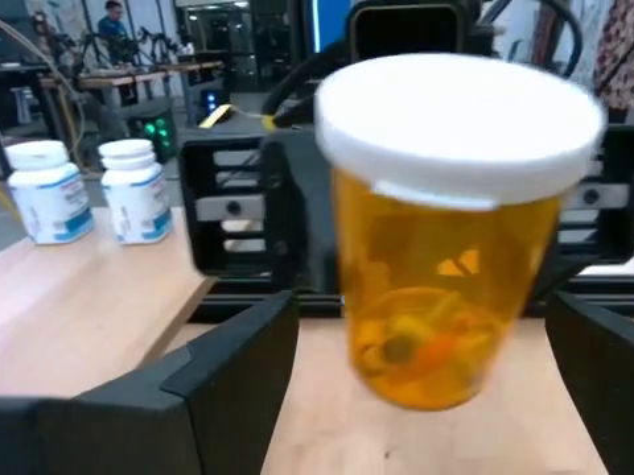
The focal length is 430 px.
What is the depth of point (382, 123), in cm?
6.1
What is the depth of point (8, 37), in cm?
343.2
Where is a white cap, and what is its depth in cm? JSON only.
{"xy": [472, 129], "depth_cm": 6.1}
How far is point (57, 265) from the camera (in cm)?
33.8
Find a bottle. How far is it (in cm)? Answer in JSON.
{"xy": [46, 180], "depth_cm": 35.4}
